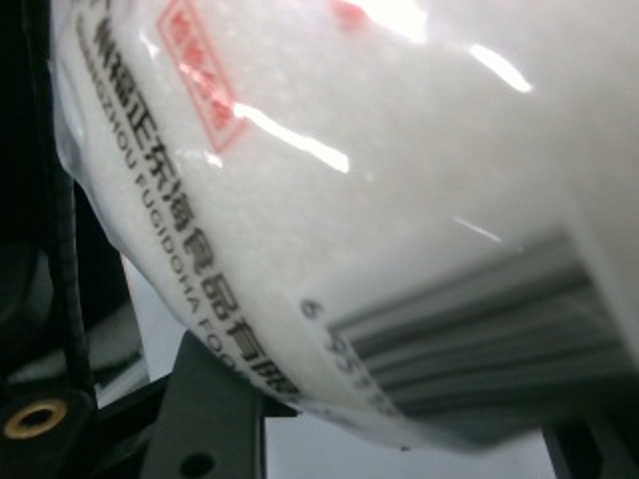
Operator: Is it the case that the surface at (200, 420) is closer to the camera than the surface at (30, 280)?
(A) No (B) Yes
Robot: (B)
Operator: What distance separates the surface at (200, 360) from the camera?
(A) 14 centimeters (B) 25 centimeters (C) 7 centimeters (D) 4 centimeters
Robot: (C)
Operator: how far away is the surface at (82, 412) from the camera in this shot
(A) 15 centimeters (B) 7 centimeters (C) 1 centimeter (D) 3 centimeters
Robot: (B)
